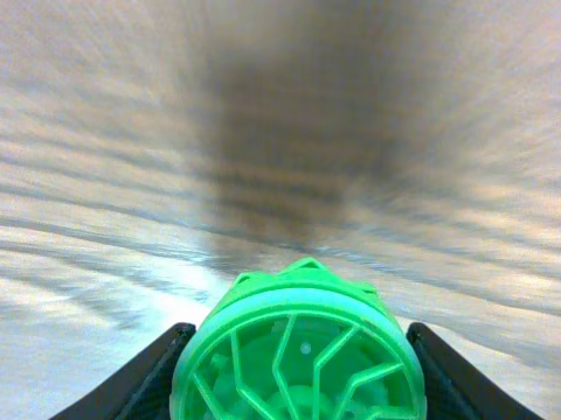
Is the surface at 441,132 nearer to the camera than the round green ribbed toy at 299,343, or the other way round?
The round green ribbed toy at 299,343
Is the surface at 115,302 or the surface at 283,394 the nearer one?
The surface at 283,394
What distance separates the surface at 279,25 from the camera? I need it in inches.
5.7 inches
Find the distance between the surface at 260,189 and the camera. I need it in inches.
5.9 inches
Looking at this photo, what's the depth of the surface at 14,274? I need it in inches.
6.1 inches
